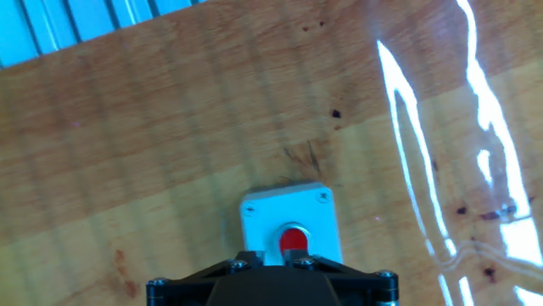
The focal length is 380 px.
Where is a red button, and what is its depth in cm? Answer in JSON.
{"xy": [293, 241], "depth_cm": 29.7}
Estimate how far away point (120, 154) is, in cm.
38.0
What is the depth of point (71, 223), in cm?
37.9
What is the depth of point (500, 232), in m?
0.406
